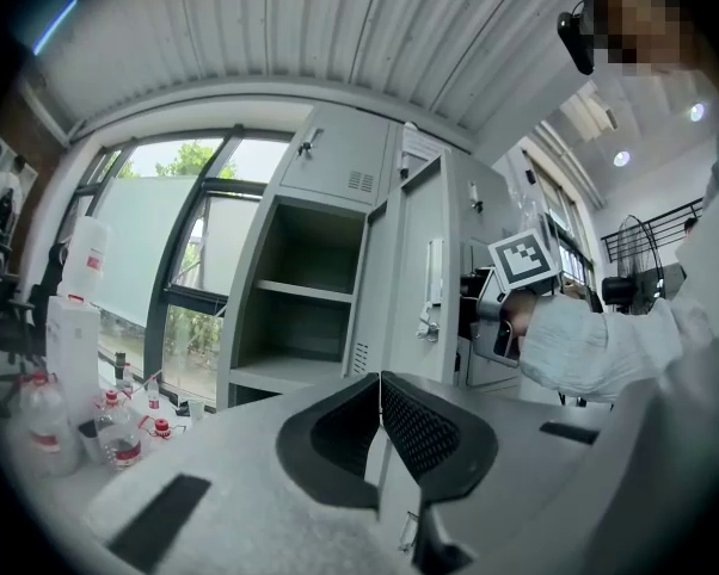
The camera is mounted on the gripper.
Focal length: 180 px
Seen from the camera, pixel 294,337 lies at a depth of 72.4 cm.
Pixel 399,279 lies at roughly 28.7 cm from the camera.
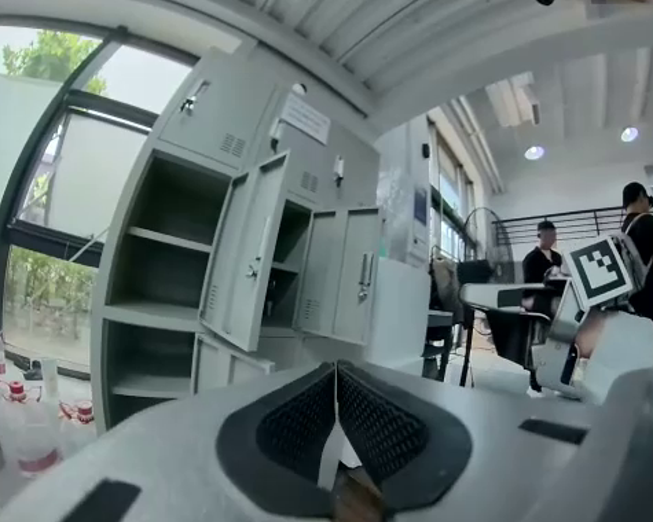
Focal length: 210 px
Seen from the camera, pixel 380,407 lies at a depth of 7.1 cm.
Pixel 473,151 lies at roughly 432.0 cm from the camera.
